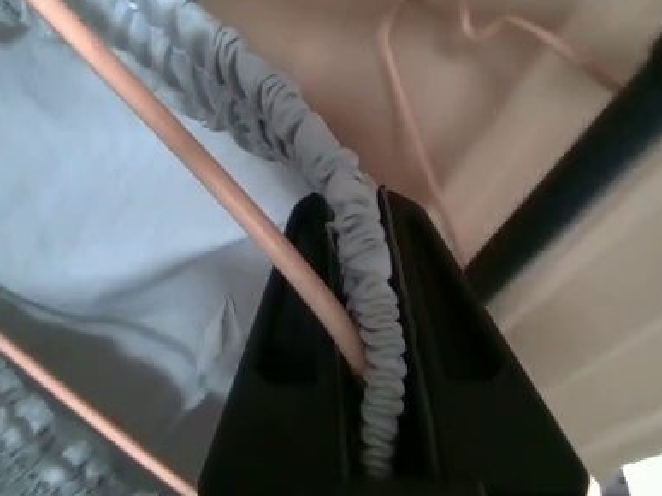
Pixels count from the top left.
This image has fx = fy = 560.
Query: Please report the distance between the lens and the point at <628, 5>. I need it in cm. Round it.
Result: About 37 centimeters from the camera.
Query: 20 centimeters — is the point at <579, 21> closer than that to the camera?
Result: no
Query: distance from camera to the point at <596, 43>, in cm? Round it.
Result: Somewhere near 40 centimeters.
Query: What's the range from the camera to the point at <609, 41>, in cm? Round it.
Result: It's 40 centimeters away.
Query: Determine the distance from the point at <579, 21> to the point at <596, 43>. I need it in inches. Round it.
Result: My estimate is 1 inch.
